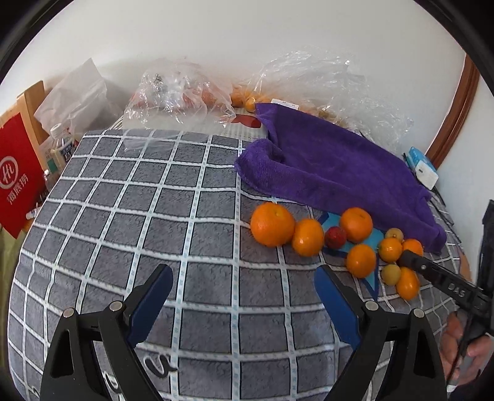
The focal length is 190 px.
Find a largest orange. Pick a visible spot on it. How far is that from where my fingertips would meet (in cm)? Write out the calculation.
Where the fingertips would meet: pixel (243, 263), depth ~ 13.1 cm
Largest orange: pixel (271, 223), depth ~ 15.6 cm
Ahead = object depth - fingertip depth = 15.6 - 13.1 = 2.5 cm
Right of the fingertips ~ 2.3 cm
Down from the fingertips ~ -2.7 cm
Total distance = sqrt(ahead**2 + right**2 + down**2) = sqrt(2.5**2 + 2.3**2 + (-2.7)**2) = 4.3 cm
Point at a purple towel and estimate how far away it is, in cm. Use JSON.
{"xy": [311, 162], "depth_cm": 25.9}
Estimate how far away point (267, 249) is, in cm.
16.7
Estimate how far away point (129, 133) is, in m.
0.215
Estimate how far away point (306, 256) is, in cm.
16.2
